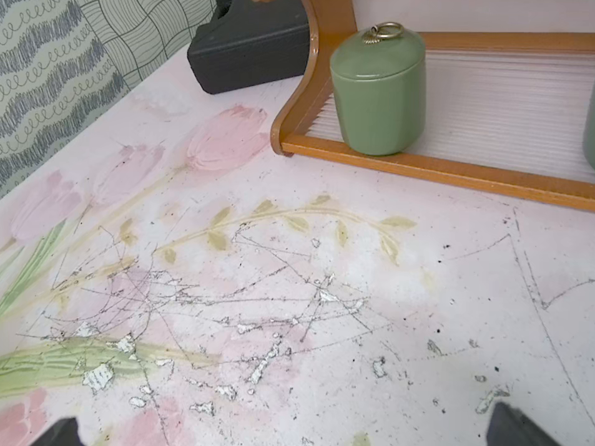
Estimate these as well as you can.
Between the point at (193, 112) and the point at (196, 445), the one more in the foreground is the point at (196, 445).
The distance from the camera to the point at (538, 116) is thirty-six centimetres.
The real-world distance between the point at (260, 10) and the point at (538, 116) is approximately thirty-three centimetres.
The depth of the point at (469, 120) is thirty-eight centimetres.
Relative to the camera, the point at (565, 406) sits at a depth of twenty-five centimetres.
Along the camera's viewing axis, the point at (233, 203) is forty-two centimetres out.
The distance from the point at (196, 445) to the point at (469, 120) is thirty-three centimetres.
